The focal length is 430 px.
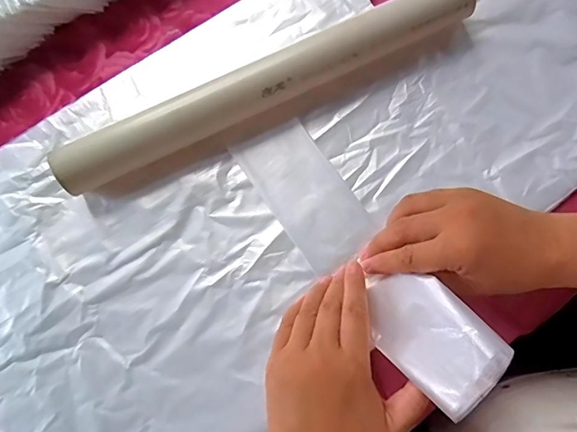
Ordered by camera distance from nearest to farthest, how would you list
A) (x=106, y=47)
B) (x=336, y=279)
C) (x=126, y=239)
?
(x=336, y=279) → (x=126, y=239) → (x=106, y=47)

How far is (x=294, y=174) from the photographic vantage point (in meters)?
0.35

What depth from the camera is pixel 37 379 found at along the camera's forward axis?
326 mm

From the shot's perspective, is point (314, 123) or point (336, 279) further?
point (314, 123)

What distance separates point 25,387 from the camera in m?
0.33

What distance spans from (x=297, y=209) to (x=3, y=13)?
284mm

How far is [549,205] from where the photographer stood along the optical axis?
1.101ft

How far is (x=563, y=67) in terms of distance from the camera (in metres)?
0.36

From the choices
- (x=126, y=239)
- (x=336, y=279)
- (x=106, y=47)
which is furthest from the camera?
(x=106, y=47)

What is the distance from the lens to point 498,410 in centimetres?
31.7

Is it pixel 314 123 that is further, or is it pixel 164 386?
pixel 314 123

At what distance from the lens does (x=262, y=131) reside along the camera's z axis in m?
0.36

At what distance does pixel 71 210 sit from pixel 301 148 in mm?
193

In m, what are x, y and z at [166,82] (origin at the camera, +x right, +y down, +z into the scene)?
(-0.104, -0.115, 0.370)

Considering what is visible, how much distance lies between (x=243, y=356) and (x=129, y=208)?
5.82 inches

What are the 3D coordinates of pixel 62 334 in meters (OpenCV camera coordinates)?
(-0.169, 0.089, 0.332)

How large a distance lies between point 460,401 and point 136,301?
23.7 centimetres

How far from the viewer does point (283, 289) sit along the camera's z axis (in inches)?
13.16

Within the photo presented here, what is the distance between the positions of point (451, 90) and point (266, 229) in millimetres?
195

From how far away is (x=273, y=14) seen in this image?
0.38 m

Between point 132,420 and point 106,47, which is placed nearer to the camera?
point 132,420

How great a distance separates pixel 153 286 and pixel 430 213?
21.5 centimetres

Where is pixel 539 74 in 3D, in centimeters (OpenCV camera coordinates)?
(21.5, -12.1, 36.1)
